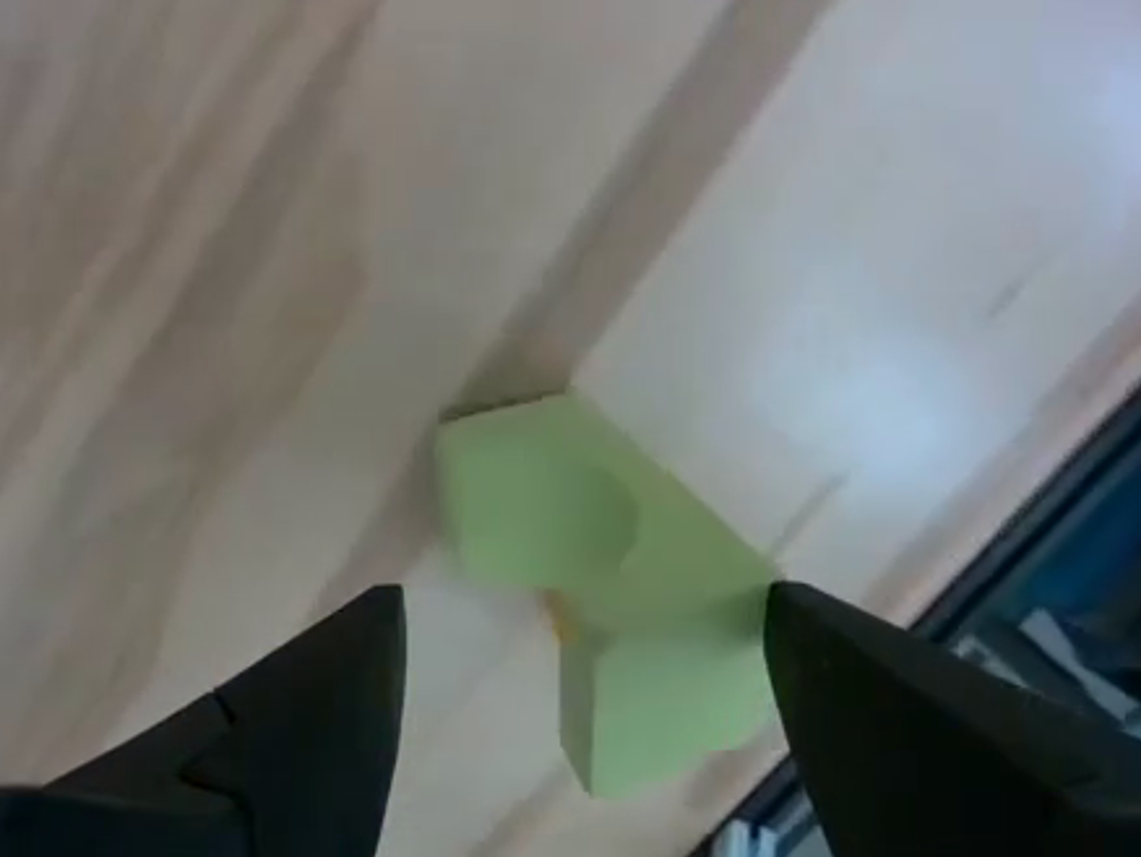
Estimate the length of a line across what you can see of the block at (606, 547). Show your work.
True size ≈ 6.3 cm
Edges: (527, 403), (717, 748)
Apparent size = √((717 − 527)² + (748 − 403)²) = 394 px
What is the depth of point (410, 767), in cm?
18.9
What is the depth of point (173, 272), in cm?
12.3
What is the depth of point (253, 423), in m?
0.139
